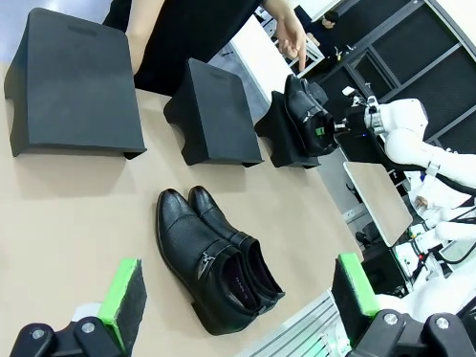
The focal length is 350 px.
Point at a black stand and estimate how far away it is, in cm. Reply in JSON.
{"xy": [208, 109], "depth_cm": 76.1}
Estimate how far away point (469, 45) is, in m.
3.52
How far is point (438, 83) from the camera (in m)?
4.01
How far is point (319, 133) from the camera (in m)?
1.05
